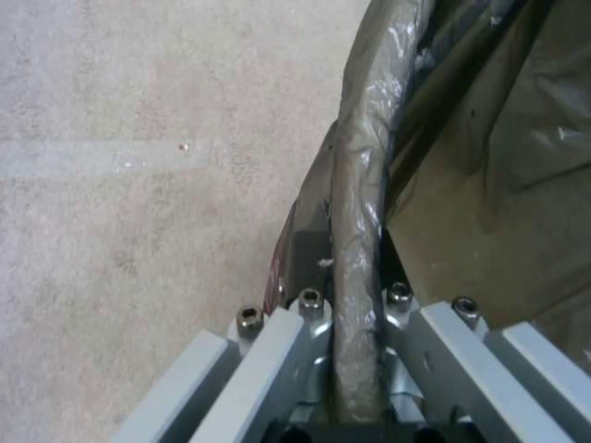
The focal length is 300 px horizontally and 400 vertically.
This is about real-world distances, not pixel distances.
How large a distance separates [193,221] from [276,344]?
16.80 inches

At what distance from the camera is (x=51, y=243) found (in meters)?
0.40

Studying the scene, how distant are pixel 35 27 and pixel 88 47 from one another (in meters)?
0.07

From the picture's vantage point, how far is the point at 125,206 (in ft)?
1.47

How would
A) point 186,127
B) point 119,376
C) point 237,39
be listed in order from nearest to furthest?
point 119,376
point 186,127
point 237,39

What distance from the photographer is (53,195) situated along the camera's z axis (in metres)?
0.42

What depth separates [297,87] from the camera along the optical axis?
2.146ft

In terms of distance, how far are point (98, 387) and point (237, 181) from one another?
299mm

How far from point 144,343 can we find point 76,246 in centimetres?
13.7

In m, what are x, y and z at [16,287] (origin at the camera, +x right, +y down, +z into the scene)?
(-0.344, 0.056, 0.369)

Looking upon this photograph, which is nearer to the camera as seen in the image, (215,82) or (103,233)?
(103,233)

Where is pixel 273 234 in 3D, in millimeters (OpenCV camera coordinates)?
(-38, 12, 525)

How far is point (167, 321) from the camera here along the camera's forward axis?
0.42m

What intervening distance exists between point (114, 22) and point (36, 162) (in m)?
0.24

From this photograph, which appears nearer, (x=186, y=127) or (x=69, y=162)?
(x=69, y=162)

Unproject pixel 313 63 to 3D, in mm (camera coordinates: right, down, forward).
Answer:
(42, -281, 697)

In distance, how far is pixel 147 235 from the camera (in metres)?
0.45

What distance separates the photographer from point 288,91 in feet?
2.10

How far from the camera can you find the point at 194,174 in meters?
0.51

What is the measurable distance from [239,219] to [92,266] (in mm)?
214

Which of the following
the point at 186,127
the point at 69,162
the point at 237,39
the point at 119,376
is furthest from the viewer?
the point at 237,39

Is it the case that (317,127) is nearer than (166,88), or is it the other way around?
(166,88)

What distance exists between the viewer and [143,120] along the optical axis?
0.50 metres
